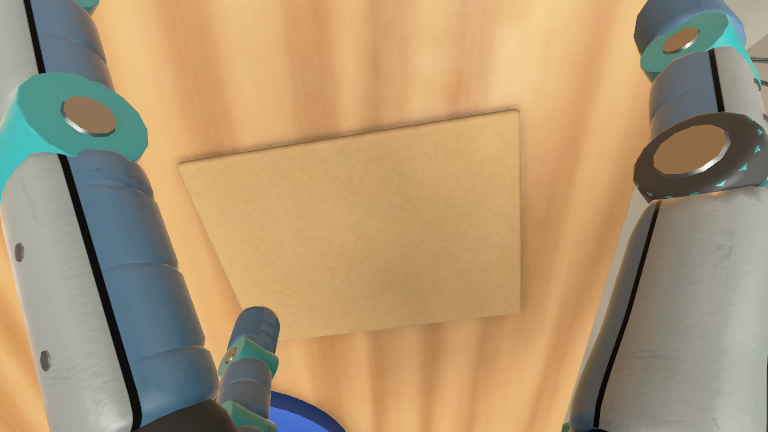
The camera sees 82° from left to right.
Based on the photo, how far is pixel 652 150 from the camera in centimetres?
6.3

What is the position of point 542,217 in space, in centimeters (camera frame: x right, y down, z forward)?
(13.2, 0.1, 36.8)

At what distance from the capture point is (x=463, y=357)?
1.507 ft

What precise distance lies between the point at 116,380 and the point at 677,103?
80 mm

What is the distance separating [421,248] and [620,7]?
22.1 cm

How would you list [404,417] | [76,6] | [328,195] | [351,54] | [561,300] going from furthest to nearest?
[404,417], [561,300], [328,195], [351,54], [76,6]

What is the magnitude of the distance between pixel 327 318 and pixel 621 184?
0.28 m

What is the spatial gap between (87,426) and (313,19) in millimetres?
288

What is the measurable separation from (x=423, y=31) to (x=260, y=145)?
5.67 inches

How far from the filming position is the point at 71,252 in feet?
0.15

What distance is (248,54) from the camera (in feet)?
0.98

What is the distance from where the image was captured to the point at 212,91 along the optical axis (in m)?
0.31

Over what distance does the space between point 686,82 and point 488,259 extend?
12.70 inches

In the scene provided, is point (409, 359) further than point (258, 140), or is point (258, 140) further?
point (409, 359)

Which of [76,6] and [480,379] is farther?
[480,379]

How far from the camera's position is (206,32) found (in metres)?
0.29

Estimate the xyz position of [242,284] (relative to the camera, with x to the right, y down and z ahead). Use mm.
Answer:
(-127, 61, 397)

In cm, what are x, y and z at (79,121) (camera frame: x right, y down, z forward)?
(-3.7, -1.1, 5.4)

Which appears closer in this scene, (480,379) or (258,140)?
(258,140)

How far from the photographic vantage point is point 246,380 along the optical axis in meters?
0.13

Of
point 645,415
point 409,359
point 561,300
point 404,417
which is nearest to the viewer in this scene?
point 645,415

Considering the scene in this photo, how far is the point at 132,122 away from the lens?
0.06 m

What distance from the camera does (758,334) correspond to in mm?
45
